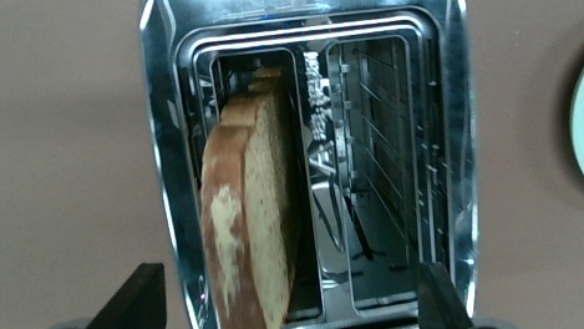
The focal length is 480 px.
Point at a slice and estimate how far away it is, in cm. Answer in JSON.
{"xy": [250, 227], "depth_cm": 18.6}
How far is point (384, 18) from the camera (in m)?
0.21
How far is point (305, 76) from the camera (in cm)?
21.7
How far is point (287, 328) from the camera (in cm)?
24.0
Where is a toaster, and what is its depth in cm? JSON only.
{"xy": [345, 1], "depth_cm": 21.0}
